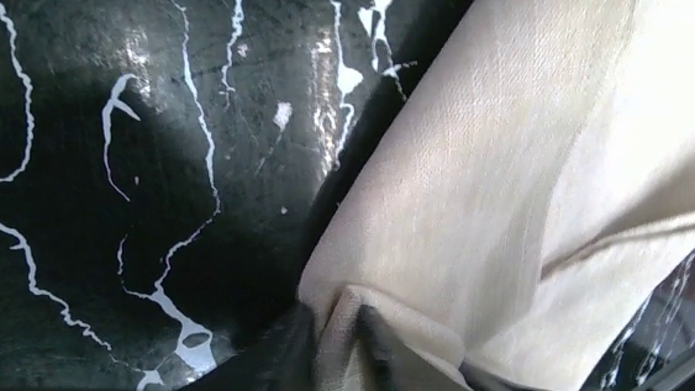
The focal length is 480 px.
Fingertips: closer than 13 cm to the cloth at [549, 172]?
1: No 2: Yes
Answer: 2
